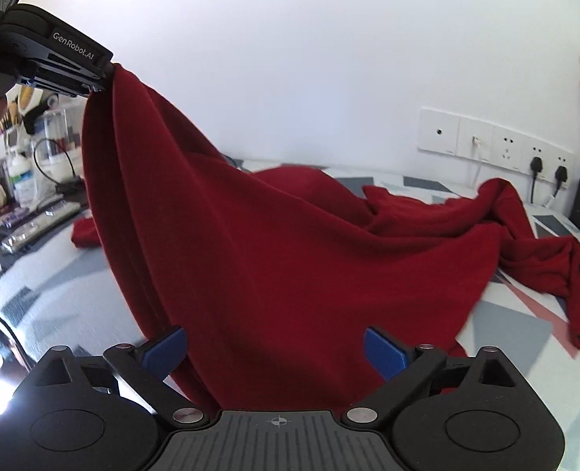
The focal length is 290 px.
**Question:** Which of the spot at x=336, y=403 and the spot at x=504, y=156 is at the front, depth-wise?
Options: the spot at x=336, y=403 | the spot at x=504, y=156
**Answer:** the spot at x=336, y=403

**Question:** Distance from the spot at x=75, y=320 to the spot at x=494, y=362?
Options: 0.311 m | 0.073 m | 0.035 m | 0.151 m
**Answer:** 0.311 m

**Question:** How far is the spot at x=144, y=19 away from the spot at x=504, y=156?
Options: 0.432 m | 0.197 m | 0.946 m
**Answer:** 0.946 m

**Question:** Check: the spot at x=144, y=19 nearer than 0.4 m to camera?
Options: Yes | No
**Answer:** No

**Question:** Is the spot at x=456, y=174 or is the spot at x=119, y=367 the farther one from the camera?
Options: the spot at x=456, y=174 | the spot at x=119, y=367
**Answer:** the spot at x=456, y=174

**Question:** Which has the lower depth value, the spot at x=494, y=362 or the spot at x=75, y=320?
Options: the spot at x=75, y=320 | the spot at x=494, y=362
**Answer:** the spot at x=494, y=362

**Question:** What distance separates the spot at x=336, y=403 from the spot at x=119, y=367?
Options: 0.036 m | 0.065 m | 0.209 m | 0.116 m
**Answer:** 0.116 m

